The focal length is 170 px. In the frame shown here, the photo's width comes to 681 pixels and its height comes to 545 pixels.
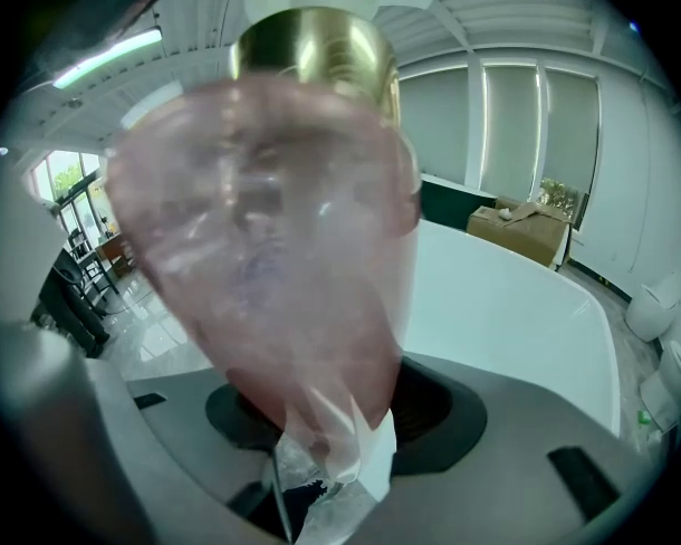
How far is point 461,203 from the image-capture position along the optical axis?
1.74 metres

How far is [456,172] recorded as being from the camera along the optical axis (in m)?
2.13

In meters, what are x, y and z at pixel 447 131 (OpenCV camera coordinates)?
(1.684, -2.255, 1.904)

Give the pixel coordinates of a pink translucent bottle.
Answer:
[268,245]

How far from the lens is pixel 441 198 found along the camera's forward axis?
1.91 meters

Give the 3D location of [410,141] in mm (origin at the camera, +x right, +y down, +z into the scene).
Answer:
(1284, -2445, 2502)

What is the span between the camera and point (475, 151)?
5.604ft

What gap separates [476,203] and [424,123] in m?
1.83

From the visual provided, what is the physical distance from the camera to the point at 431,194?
78.50 inches

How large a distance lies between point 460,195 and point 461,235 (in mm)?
1723

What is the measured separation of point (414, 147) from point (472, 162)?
112.2cm

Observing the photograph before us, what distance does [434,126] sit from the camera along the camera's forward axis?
6.623ft

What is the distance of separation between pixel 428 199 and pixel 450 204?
0.33 meters

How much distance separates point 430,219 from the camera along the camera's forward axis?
7.367 feet

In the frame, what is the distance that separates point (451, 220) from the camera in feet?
6.50
